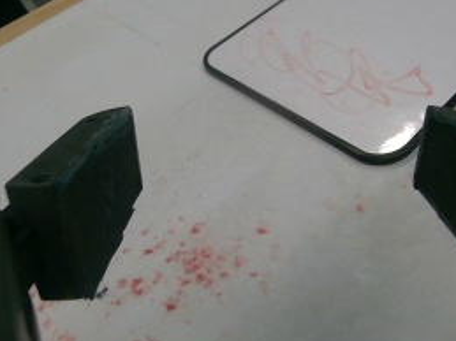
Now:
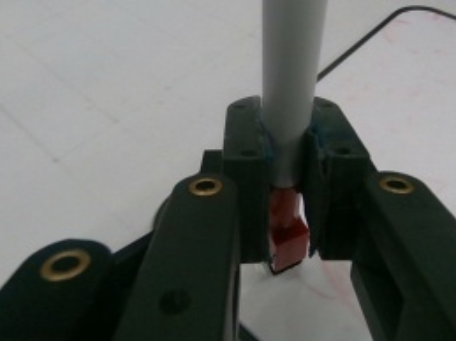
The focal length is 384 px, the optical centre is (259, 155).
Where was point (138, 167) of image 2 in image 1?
[198, 41]
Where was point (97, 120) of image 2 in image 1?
[178, 26]
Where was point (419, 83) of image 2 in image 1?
out of view
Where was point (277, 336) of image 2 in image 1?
[258, 87]
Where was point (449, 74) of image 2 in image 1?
out of view
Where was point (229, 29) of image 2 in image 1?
out of view
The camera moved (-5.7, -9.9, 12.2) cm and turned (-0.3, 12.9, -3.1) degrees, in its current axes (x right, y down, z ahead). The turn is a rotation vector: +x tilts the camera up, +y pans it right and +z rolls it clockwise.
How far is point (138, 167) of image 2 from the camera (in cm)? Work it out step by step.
Match in image 1: (198, 41)
Lens distortion: small
Without the rotation = (198, 41) rotated by (0.3, -12.9, 3.1) degrees = (111, 26)
Disparity in y = 26 - 167 = -141 px
Pixels from centre = 26 - 155 = -129 px
Depth = (focal length · move down - pixels from centre · move ahead) / disparity = (384 · (-9.9) - (-129) · 12.2) / (-141) = (-3801.6 - (-1573.8)) / (-141) = -2227.8 / (-141) = 15.8 cm
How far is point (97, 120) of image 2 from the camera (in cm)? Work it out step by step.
Match in image 1: (178, 26)
Lens distortion: small
Without the rotation = (178, 26) rotated by (0.3, -12.9, 3.1) degrees = (89, 7)
Disparity in y = 7 - 120 = -113 px
Pixels from centre = 7 - 155 = -148 px
Depth = (focal length · move down - pixels from centre · move ahead) / disparity = (384 · (-9.9) - (-148) · 12.2) / (-113) = (-3801.6 - (-1805.6)) / (-113) = -1996 / (-113) = 17.7 cm
